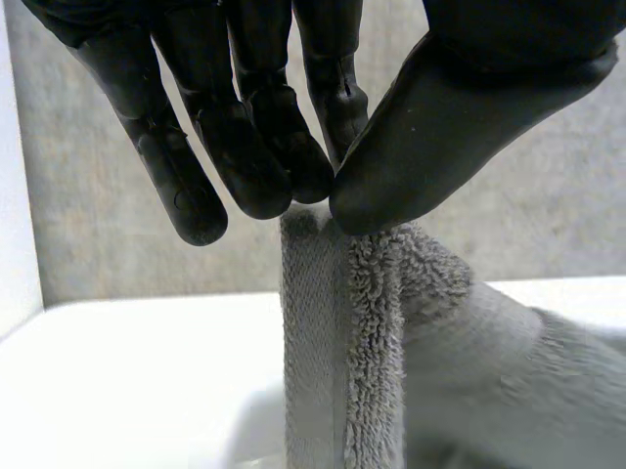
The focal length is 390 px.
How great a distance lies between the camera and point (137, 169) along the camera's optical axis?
2.071 ft

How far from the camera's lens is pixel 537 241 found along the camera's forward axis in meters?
0.794

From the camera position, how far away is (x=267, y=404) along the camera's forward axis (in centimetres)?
40.1

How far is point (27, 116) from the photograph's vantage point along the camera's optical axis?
589 mm

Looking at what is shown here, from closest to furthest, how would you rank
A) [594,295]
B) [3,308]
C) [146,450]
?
1. [146,450]
2. [3,308]
3. [594,295]

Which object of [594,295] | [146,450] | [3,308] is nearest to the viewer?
[146,450]

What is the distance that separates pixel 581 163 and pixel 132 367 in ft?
2.897

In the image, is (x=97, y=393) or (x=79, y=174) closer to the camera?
(x=97, y=393)

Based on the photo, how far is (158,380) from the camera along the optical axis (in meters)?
0.434

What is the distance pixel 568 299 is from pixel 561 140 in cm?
31.4

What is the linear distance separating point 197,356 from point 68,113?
1.424ft

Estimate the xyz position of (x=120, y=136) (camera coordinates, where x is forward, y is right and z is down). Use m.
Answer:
(0.617, -0.313, -0.164)

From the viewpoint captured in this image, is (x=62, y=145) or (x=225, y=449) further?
(x=62, y=145)

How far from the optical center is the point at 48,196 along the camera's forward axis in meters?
0.615

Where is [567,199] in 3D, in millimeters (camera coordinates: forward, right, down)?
(788, 525, -79)

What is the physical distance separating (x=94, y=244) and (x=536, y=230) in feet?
2.764

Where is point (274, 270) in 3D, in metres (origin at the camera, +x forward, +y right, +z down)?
(0.707, -0.073, 0.060)

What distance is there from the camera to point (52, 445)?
340mm

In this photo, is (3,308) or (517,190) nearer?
(3,308)

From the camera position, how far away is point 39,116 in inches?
23.30

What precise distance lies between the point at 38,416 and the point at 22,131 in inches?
17.49

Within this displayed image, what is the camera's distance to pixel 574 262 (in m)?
0.822

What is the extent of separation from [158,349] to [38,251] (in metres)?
0.307
